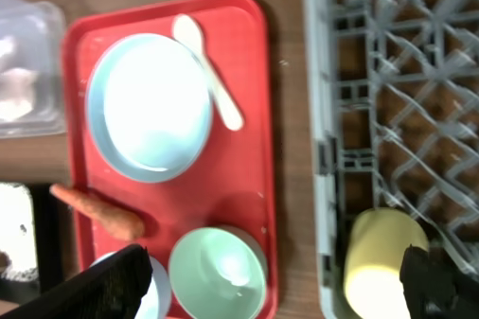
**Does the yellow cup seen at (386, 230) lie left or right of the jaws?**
right

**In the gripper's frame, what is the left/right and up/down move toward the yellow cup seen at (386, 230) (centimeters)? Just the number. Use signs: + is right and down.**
9.8, 10.4

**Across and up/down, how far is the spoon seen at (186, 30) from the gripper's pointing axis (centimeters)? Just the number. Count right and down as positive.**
-10.6, -4.6

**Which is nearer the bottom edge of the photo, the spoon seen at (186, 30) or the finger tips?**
the finger tips

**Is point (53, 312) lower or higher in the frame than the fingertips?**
lower

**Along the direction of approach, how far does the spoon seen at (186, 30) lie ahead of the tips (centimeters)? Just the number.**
32.3

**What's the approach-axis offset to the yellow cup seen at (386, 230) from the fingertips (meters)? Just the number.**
0.141

